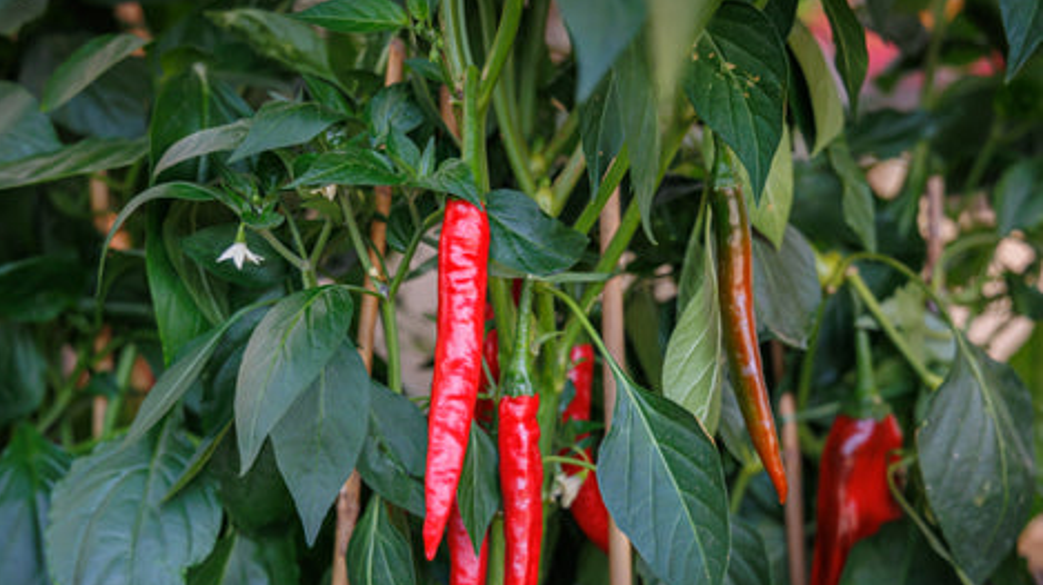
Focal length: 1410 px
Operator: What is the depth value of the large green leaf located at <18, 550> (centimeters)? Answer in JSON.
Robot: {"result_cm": 55.3}
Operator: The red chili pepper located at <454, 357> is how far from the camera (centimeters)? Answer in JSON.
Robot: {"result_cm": 43.0}
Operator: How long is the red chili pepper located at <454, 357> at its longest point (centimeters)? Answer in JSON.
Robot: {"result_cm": 10.7}
